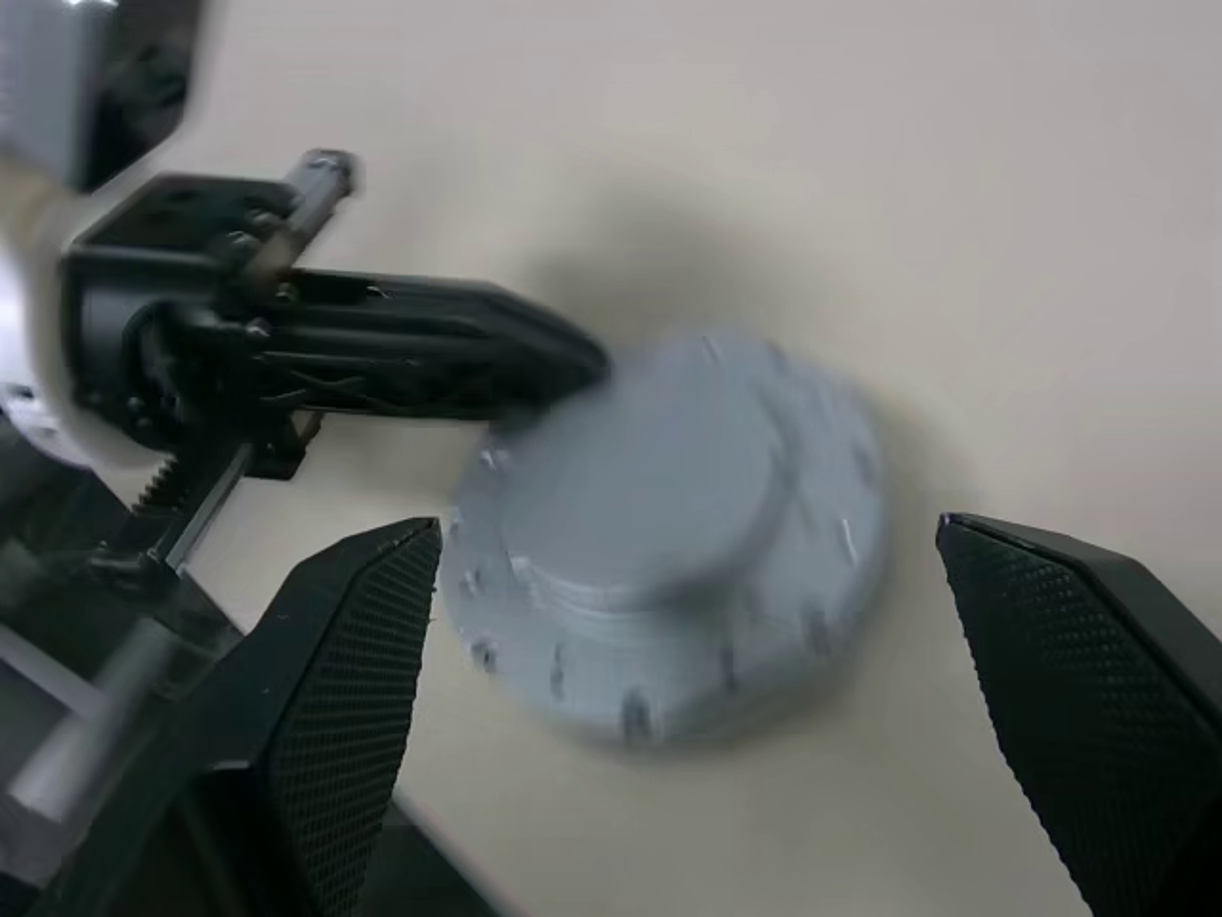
Can you estimate how wide the silvery-grey round lid actually is in inches?
=> 4in
How much distance separates the camera from the silvery-grey round lid in inches?
=> 6in
